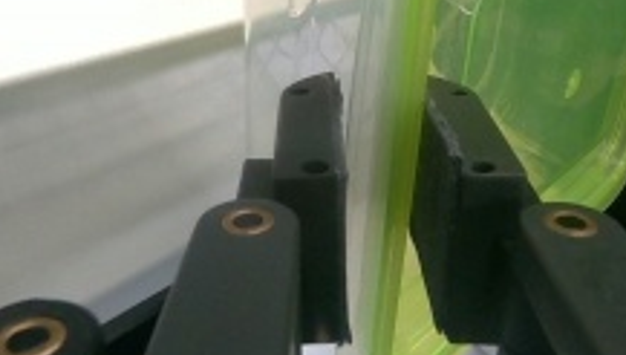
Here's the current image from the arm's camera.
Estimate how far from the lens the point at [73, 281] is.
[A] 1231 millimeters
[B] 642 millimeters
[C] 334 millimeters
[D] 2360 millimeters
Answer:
[C] 334 millimeters
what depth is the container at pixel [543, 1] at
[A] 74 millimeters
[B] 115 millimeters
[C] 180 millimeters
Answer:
[C] 180 millimeters
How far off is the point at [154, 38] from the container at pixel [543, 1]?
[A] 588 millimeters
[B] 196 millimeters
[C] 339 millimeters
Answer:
[C] 339 millimeters
